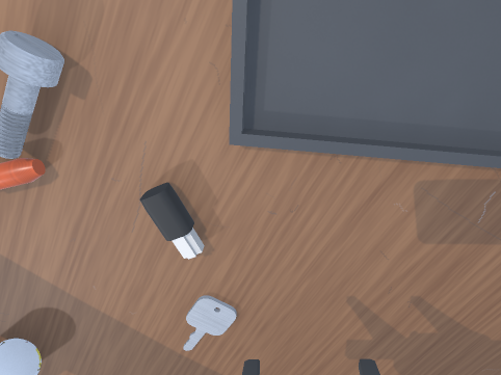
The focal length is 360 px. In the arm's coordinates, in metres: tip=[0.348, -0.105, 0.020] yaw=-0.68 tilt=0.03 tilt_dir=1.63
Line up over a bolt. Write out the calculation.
Bolt: pixel (22, 88)
Spot straight below the gripper: (298, 218)
Offset right in the image ≈ -0.118 m
Offset up in the image ≈ 0.073 m
Image right, in the arm's axes = (cos(yaw), sin(yaw)) = (cos(-0.68), sin(-0.68)) = (0.778, -0.629)
Image up, in the arm's axes = (-sin(yaw), cos(yaw)) = (0.629, 0.778)
Move = offset right * image right + offset up * image up = -0.118 * (0.778, -0.629) + 0.073 * (0.629, 0.778) = (-0.046, 0.131) m
New position = tip + move = (0.348, -0.105) + (-0.046, 0.131) = (0.302, 0.026) m
Length of the move = sqrt((-0.046)^2 + 0.131^2) = 0.139 m
Lined up to begin with (within 0.02 m)? 0.139 >= 0.02, so no
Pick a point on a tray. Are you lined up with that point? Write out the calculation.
Tray: pixel (422, 64)
Spot straight below the gripper: (298, 218)
Offset right in the image ≈ 0.052 m
Offset up in the image ≈ 0.079 m
Image right, in the arm's axes = (cos(yaw), sin(yaw)) = (cos(-0.68), sin(-0.68)) = (0.778, -0.629)
Image up, in the arm's axes = (-sin(yaw), cos(yaw)) = (0.629, 0.778)
Move = offset right * image right + offset up * image up = 0.052 * (0.778, -0.629) + 0.079 * (0.629, 0.778) = (0.090, 0.029) m
New position = tip + move = (0.348, -0.105) + (0.090, 0.029) = (0.438, -0.076) m
Length of the move = sqrt(0.090^2 + 0.029^2) = 0.095 m
Lined up (within 0.02 m)? 0.095 >= 0.02, so no
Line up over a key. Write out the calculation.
Key: pixel (208, 319)
Spot straight below the gripper: (298, 218)
Offset right in the image ≈ -0.057 m
Offset up in the image ≈ -0.074 m
Image right, in the arm's axes = (cos(yaw), sin(yaw)) = (cos(-0.68), sin(-0.68)) = (0.778, -0.629)
Image up, in the arm's axes = (-sin(yaw), cos(yaw)) = (0.629, 0.778)
Move = offset right * image right + offset up * image up = -0.057 * (0.778, -0.629) + (-0.074) * (0.629, 0.778) = (-0.091, -0.022) m
New position = tip + move = (0.348, -0.105) + (-0.091, -0.022) = (0.257, -0.127) m
Length of the move = sqrt((-0.091)^2 + (-0.022)^2) = 0.094 m
Lined up to begin with (within 0.02 m)? 0.094 >= 0.02, so no
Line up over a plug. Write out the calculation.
Plug: pixel (173, 219)
Spot straight below the gripper: (298, 218)
Offset right in the image ≈ -0.065 m
Offset up in the image ≈ 0.008 m
Image right, in the arm's axes = (cos(yaw), sin(yaw)) = (cos(-0.68), sin(-0.68)) = (0.778, -0.629)
Image up, in the arm's axes = (-sin(yaw), cos(yaw)) = (0.629, 0.778)
Move = offset right * image right + offset up * image up = -0.065 * (0.778, -0.629) + 0.008 * (0.629, 0.778) = (-0.046, 0.047) m
New position = tip + move = (0.348, -0.105) + (-0.046, 0.047) = (0.302, -0.058) m
Length of the move = sqrt((-0.046)^2 + 0.047^2) = 0.066 m
Lined up to begin with (within 0.02 m)? 0.066 >= 0.02, so no
